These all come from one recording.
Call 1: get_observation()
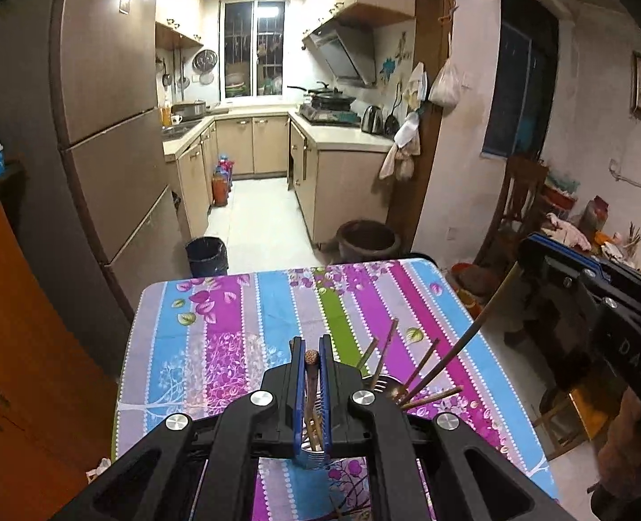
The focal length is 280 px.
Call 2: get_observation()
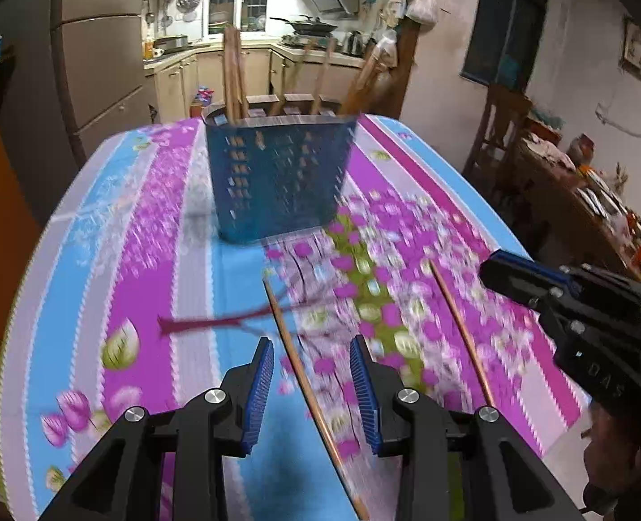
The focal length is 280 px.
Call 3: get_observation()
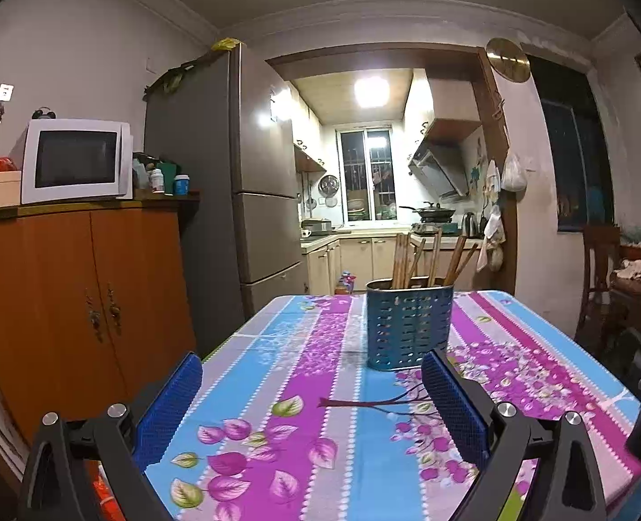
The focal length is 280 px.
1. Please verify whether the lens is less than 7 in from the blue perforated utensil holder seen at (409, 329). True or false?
false
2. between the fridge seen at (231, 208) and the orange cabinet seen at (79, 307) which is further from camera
The fridge, it's more distant.
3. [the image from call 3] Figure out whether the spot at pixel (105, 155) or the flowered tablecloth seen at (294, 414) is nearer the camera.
That would be the flowered tablecloth seen at (294, 414).
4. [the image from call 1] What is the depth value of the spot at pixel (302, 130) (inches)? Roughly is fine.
It's 73 in away.
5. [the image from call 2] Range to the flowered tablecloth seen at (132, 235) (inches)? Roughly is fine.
11 in from the camera.
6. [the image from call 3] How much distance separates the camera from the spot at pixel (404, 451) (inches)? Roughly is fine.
10 in or so.
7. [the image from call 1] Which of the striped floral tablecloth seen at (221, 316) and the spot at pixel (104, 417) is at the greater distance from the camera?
My answer is the spot at pixel (104, 417).
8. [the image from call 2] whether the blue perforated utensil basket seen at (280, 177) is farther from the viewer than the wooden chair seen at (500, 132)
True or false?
false
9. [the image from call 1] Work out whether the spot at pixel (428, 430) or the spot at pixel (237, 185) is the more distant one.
The farther one is the spot at pixel (237, 185).
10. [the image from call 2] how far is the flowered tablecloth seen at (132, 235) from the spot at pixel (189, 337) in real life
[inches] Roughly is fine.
That's roughly 7 in.
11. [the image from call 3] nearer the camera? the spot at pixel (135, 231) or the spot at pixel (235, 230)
The spot at pixel (135, 231) is the nearer one.
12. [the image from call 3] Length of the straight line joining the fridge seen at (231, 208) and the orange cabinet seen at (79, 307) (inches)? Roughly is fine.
About 26 in, straight-line.
